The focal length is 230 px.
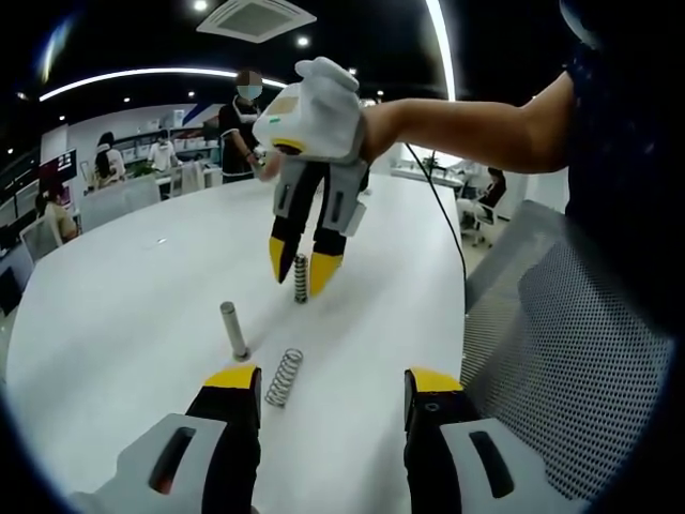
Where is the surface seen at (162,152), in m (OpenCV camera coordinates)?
(-2.662, -1.687, 2.314)

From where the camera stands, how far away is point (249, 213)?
586 mm

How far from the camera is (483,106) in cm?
16.8

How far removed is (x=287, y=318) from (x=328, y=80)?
219 mm

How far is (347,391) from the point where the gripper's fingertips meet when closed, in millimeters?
60

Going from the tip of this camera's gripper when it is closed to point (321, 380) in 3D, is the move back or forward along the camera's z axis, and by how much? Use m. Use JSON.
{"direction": "forward", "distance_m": 0.051}

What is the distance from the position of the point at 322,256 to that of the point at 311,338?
0.080 meters

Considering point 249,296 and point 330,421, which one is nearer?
point 330,421

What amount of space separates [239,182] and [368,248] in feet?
3.558

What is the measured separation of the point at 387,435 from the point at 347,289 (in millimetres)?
188

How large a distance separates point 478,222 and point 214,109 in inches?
215.93

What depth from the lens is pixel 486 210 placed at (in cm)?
298.3

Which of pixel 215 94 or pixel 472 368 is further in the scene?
pixel 215 94

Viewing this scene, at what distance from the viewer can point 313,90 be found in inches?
4.55

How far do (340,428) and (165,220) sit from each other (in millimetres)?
725

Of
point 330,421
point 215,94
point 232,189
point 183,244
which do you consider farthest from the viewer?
point 215,94

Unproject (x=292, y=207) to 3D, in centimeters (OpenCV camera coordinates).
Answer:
(-4.3, -5.4, 20.6)

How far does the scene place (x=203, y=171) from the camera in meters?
2.317

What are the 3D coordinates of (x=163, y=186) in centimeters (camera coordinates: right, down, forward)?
(-219.9, -97.1, 208.0)

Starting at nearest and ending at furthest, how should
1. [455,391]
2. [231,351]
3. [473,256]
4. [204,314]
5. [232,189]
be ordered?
[455,391]
[231,351]
[204,314]
[232,189]
[473,256]

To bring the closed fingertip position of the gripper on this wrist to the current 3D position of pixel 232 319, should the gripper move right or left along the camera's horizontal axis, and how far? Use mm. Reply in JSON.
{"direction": "left", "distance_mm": 83}

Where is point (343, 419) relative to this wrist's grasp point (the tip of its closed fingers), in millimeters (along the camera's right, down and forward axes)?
(0, 54, 20)

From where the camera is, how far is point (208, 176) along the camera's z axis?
2458 millimetres

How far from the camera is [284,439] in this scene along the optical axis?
0.383 ft

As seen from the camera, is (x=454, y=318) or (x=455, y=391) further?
(x=454, y=318)

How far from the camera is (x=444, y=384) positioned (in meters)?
0.084

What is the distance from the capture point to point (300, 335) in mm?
211
